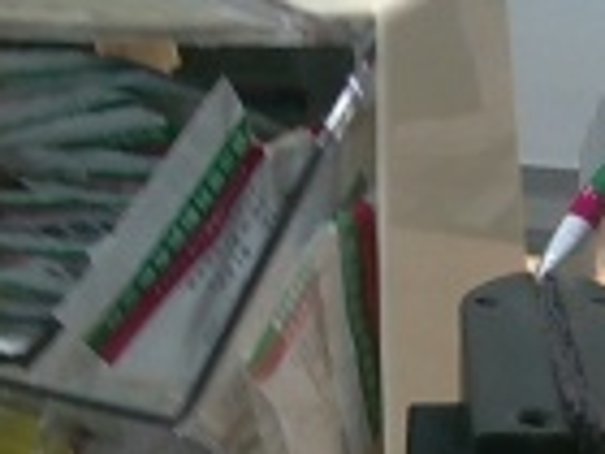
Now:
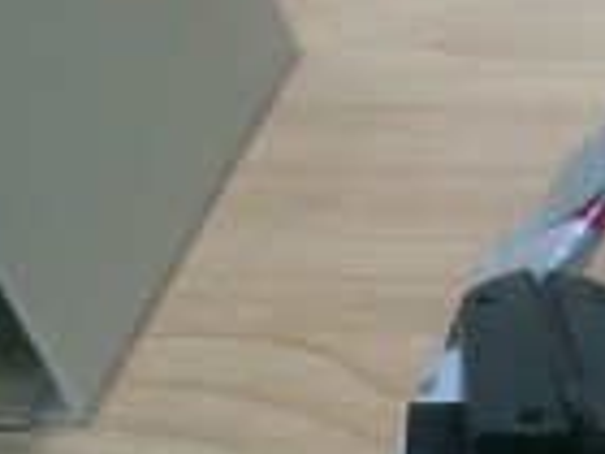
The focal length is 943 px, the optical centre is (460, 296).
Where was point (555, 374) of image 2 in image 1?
on the gripper
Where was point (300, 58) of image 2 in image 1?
out of view
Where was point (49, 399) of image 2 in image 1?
out of view
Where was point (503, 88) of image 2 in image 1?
out of view
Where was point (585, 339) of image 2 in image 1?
on the gripper
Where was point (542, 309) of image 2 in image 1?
on the gripper
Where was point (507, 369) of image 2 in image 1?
on the gripper
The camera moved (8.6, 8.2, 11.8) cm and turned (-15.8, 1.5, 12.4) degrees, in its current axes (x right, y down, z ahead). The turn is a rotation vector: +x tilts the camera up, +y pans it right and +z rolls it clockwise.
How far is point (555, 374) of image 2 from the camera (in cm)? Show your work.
Same point in image 1: it moves with the camera, so can't triangulate
Depth ≈ 9.1 cm
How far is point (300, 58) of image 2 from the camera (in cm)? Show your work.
Same point in image 1: out of view, so can't triangulate
Depth ≈ 26.8 cm
